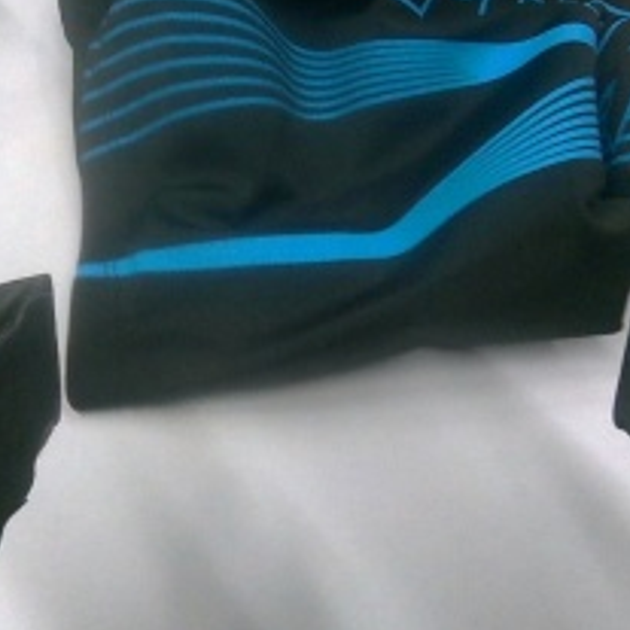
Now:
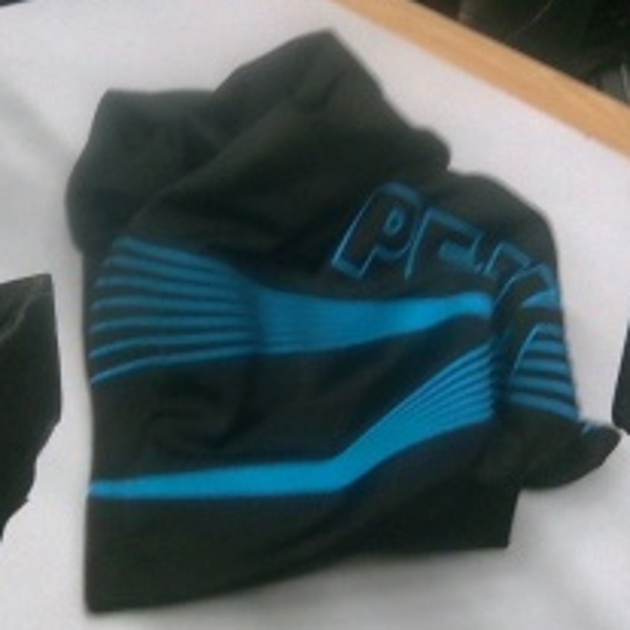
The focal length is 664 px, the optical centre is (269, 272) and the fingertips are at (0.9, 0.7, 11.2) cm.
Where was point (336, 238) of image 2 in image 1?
out of view
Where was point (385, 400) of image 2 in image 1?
[457, 151]
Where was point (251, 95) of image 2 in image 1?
out of view
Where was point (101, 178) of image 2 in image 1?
out of view
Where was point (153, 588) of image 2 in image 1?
[153, 376]
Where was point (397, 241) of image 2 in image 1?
out of view
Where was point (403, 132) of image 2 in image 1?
out of view
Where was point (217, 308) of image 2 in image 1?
[236, 44]
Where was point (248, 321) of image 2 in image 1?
[276, 68]
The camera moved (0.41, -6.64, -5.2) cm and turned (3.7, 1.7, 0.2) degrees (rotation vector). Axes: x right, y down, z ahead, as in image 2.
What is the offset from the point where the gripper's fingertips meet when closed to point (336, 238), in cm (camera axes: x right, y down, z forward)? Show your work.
Same point in image 1: out of view, so can't triangulate
Depth ≈ 25.8 cm
Right of the camera = (x - centre x) × depth / focal length = (336 - 269) × 25.8 / 664 = 2.6 cm
Down from the camera = (y - centre y) × depth / focal length = (238 - 272) × 25.8 / 664 = -1.3 cm
From the fingertips = (right, down, depth) - fingertips = (2.6, -1.3, 25.8) - (0.9, 0.7, 11.2) = (1.7, -2.0, 14.6) cm
Would closing now pinch that exact spot? no
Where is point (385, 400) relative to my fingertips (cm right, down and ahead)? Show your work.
Same point in image 1: (457, 151)
Lens distortion: small
Corrected for the turn = (457, 151) rotated by (-3.7, -1.7, -0.2) degrees = (434, 195)
Shift in y = 195 - 400 = -205 px
Pixels from centre = 195 - 272 = -77 px
Depth = (focal length × move down - pixels from centre × move ahead) / shift = (664 × (-6.64) - (-77) × (-5.2)) / (-205) = (-4408.96 - 400.4) / (-205) = -4809.36 / (-205) = 23.5 cm
Right of the camera = (x - centre x) × depth / focal length = (385 - 269) × 23.5 / 664 = 4.1 cm
Down from the camera = (y - centre y) × depth / focal length = (400 - 272) × 23.5 / 664 = 4.5 cm
From the fingertips = (right, down, depth) - fingertips = (4.1, 4.5, 23.5) - (0.9, 0.7, 11.2) = (3.2, 3.8, 12.3) cm
Would closing now pinch that exact spot? no
